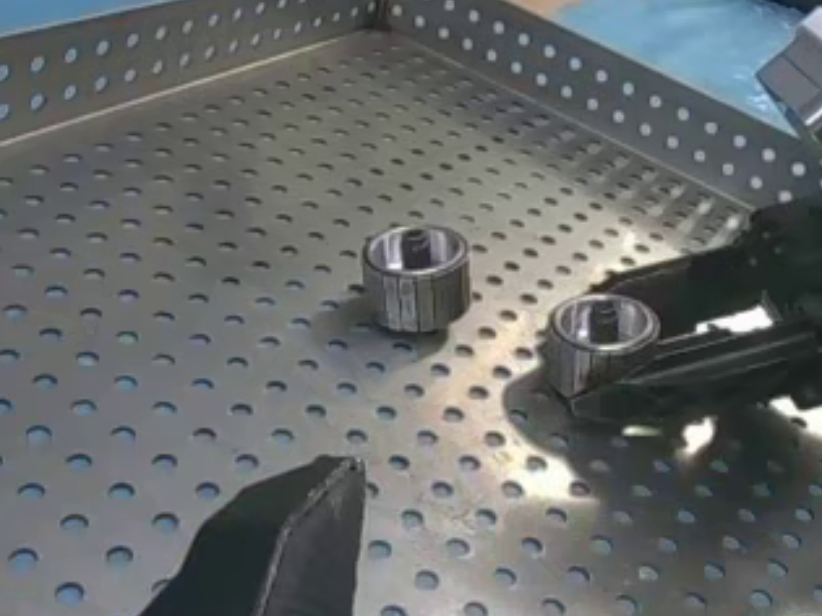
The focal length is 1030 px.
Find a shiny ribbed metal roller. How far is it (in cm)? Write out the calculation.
Location: (418, 277)
Edges: (417, 225), (417, 332)
Size in the image = 332 - 225 = 107 px
True size ≈ 3.4 cm
Distance = focal length × true size / size in the image = 1030 × 3.4 / 107 = 32.7 cm
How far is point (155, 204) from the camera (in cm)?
34.6
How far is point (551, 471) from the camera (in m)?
0.294
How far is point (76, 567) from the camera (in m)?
0.228
